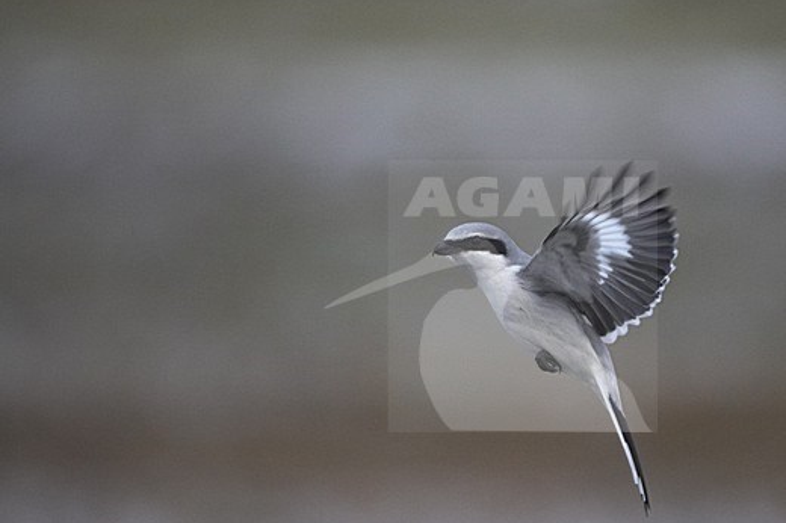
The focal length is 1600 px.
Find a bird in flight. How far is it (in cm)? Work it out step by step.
Location: (579, 284)
Edge pixels: (594, 173), (646, 514)
Size in pixels = √((646 − 594)² + (514 − 173)²) = 345 px
Actual size ≈ 24.0 cm
Distance from the camera = focal length × actual size ÷ size in pixels = 1600 × 24.0 ÷ 345 = 111.3 cm
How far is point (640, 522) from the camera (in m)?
1.47
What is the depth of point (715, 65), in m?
1.46
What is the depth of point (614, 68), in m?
1.45
